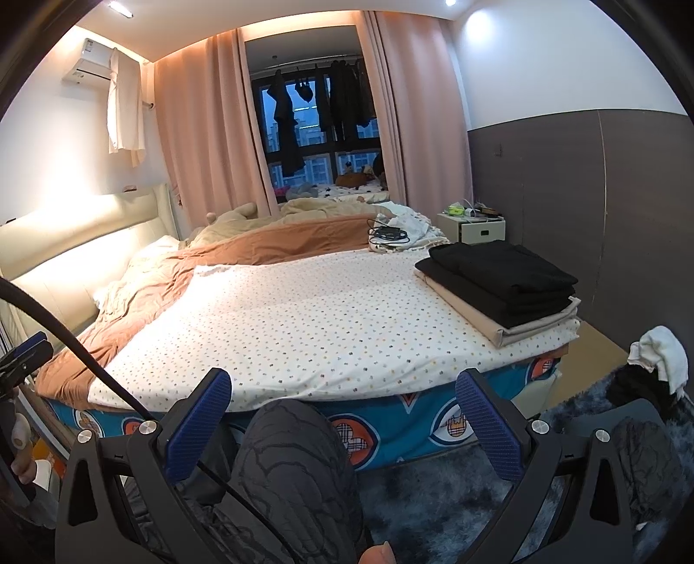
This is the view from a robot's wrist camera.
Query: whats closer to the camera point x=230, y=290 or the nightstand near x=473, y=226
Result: point x=230, y=290
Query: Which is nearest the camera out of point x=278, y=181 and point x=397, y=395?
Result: point x=397, y=395
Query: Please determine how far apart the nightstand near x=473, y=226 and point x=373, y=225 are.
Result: 0.83 m
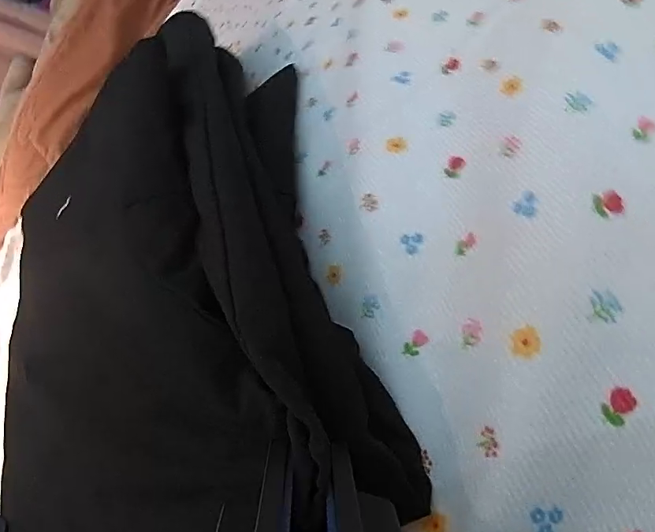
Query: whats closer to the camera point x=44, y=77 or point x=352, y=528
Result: point x=352, y=528
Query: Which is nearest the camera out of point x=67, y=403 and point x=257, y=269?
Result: point x=257, y=269
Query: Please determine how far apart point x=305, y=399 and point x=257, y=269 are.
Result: 0.05 m
